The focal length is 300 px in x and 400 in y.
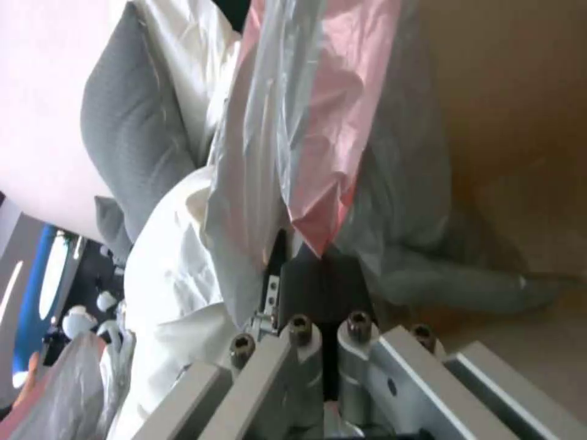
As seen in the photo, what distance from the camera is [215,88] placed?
2.169 feet

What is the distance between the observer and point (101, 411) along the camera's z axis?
630 mm

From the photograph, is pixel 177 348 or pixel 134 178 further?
pixel 134 178

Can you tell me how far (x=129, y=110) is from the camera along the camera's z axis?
0.623 metres

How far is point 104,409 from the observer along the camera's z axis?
0.606m

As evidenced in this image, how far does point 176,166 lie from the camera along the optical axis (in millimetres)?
630

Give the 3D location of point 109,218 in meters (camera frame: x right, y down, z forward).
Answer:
(-0.773, -0.008, 1.240)

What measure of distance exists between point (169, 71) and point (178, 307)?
17.21 inches

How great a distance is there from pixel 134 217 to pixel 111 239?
70.8 cm

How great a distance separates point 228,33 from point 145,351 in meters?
0.519

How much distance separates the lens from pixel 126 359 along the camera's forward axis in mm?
619

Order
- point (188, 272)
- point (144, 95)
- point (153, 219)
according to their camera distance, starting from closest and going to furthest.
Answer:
point (188, 272) → point (153, 219) → point (144, 95)

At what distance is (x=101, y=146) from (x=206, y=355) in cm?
45.9

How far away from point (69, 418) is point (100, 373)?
0.084m

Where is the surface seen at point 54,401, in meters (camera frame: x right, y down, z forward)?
(-0.537, 0.304, 0.658)

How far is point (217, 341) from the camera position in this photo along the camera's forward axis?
1.540 ft

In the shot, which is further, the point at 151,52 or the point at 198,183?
the point at 151,52

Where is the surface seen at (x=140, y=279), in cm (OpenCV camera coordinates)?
(-24.8, 7.1, 47.8)

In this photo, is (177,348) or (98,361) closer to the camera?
(177,348)

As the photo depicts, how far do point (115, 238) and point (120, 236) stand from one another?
0.128 feet

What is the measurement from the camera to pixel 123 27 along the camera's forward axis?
0.625m

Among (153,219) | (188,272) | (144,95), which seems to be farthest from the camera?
(144,95)

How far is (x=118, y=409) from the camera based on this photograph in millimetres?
588
